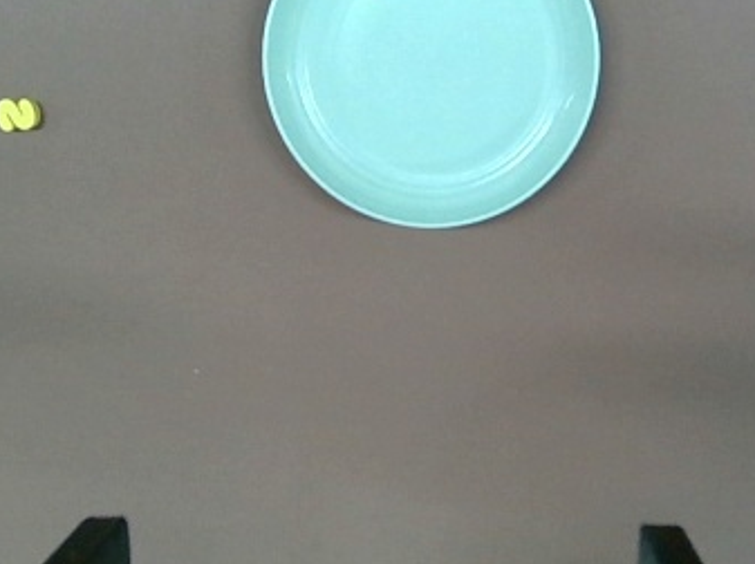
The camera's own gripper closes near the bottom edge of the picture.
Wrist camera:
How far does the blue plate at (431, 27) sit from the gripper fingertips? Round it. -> Around 0.41 meters to the blue plate at (431, 27).
